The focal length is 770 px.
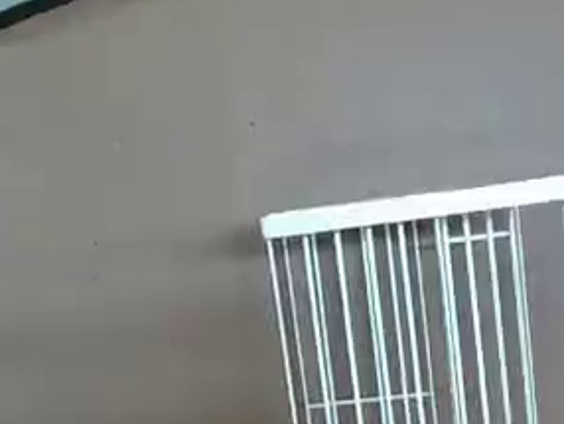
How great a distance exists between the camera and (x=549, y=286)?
0.590m

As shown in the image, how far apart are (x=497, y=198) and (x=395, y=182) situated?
184mm

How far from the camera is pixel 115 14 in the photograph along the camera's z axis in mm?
611

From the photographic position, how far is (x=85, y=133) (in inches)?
24.18

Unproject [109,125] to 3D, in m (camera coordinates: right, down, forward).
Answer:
(-0.132, -0.065, 0.613)

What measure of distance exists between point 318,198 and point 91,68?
20.0 cm

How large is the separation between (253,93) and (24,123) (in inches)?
7.04

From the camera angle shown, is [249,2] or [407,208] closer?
[407,208]

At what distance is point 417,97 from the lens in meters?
0.595

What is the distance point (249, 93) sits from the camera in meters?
0.604

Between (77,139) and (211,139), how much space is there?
0.104m

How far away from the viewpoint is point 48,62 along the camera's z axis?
24.23 inches

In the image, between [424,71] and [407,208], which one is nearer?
[407,208]

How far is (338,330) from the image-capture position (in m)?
0.598

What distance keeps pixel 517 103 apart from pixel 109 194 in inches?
12.73

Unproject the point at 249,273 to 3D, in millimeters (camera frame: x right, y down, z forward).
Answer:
(-25, 49, 606)

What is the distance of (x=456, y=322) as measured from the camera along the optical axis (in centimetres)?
58.7

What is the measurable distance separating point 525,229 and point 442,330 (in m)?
0.102

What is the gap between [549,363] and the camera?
59.1cm

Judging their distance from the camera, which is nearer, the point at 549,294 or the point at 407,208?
the point at 407,208

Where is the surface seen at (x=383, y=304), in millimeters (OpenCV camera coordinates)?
(81, 74, 598)
